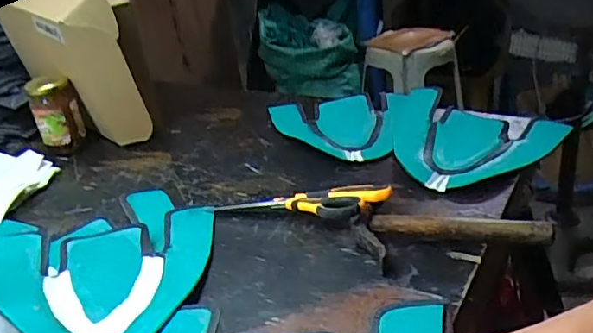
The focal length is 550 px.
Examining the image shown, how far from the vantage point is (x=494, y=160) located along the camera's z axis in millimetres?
629

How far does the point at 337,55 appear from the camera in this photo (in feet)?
6.961

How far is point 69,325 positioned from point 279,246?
0.206 meters

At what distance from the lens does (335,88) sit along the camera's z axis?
2.062 m

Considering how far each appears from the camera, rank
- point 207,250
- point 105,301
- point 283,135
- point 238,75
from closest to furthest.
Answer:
point 105,301
point 207,250
point 283,135
point 238,75

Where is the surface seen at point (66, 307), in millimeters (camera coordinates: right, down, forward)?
(-194, 120, 471)

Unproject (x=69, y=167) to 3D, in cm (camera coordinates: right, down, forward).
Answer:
(-32.7, 0.2, 80.4)

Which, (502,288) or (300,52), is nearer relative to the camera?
(502,288)

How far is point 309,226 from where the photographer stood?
581 millimetres

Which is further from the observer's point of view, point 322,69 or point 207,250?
point 322,69

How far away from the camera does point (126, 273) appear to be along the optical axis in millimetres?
508

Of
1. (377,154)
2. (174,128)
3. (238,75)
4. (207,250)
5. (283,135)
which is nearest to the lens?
(207,250)

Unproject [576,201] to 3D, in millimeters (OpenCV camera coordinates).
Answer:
(850, 106, 1646)

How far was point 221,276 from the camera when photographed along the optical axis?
1.722 ft

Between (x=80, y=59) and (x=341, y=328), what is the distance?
55.9cm

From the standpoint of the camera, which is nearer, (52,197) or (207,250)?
(207,250)

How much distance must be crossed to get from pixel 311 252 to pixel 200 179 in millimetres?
232

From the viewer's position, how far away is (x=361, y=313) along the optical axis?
426mm

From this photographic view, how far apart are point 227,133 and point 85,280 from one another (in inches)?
15.09

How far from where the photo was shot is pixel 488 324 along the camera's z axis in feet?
2.953

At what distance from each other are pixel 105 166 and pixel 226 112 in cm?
21.8

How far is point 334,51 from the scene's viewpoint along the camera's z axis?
2.125 m

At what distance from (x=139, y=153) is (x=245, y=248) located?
31.8cm
